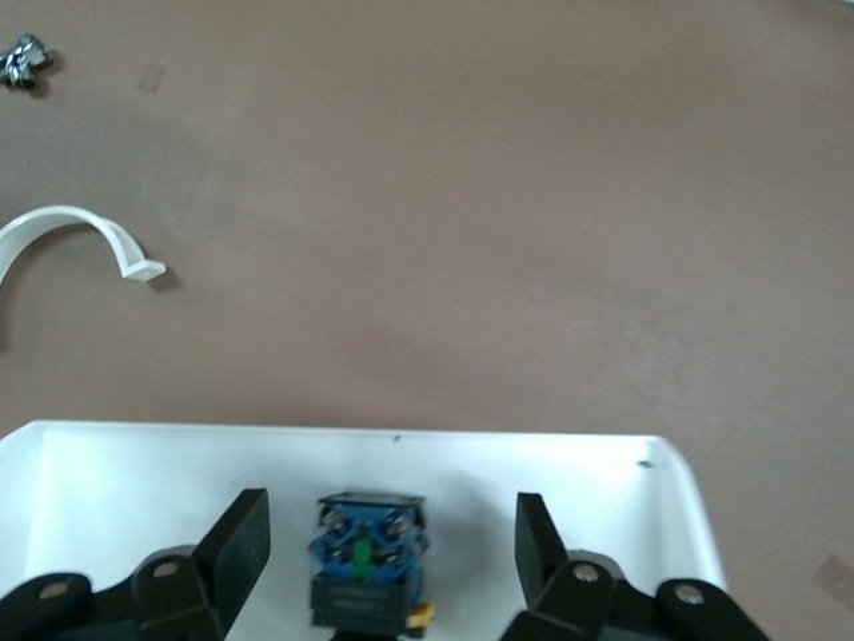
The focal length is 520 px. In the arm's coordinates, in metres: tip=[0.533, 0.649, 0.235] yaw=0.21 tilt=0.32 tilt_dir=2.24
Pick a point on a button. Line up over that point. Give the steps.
Button: at (366, 561)
Spot straight below the gripper: (404, 503)
Gap right in the image ≈ -0.012 m
Gap up in the image ≈ -0.018 m
Image right, in the arm's axes = (cos(yaw), sin(yaw)) = (cos(0.21), sin(0.21)) = (0.978, 0.208)
Image up, in the arm's axes = (-sin(yaw), cos(yaw)) = (-0.208, 0.978)
Move = gap right * image right + gap up * image up = -0.012 * (0.978, 0.208) + (-0.018) * (-0.208, 0.978) = (-0.008, -0.020) m
Target = tip + move = (0.533, 0.649) + (-0.008, -0.020) = (0.525, 0.629) m
Distance to move = sqrt((-0.008)^2 + (-0.020)^2) = 0.022 m
Lined up already (within 0.02 m)? 0.022 >= 0.02, so no
